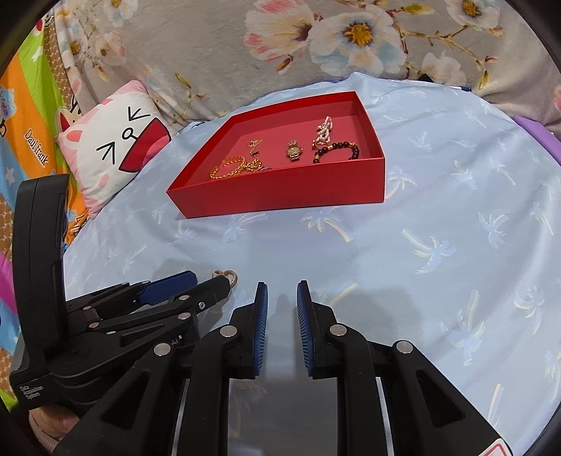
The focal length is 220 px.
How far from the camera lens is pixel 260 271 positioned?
0.593ft

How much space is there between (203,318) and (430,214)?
0.721ft

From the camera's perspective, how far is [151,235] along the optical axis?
10.71 inches

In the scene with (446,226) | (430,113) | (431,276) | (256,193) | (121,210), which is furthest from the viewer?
(121,210)

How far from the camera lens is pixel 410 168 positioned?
0.211m

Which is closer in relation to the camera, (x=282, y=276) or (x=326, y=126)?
(x=282, y=276)

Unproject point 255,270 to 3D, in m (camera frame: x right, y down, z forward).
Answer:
(-0.022, 0.030, 0.183)

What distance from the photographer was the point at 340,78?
41.7 cm

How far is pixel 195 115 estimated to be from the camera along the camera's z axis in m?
0.571

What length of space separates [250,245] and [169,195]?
0.413 feet

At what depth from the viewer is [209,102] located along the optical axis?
0.528 meters

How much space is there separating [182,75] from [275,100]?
0.288m

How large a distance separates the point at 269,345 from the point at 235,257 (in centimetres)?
9.1

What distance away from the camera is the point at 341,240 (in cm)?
17.8

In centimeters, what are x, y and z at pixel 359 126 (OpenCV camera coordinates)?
(12.5, -17.6, 30.1)

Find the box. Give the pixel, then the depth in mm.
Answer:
(281,193), 206 mm

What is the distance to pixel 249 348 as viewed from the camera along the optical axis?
0.072 metres

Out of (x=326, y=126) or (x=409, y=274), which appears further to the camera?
(x=326, y=126)
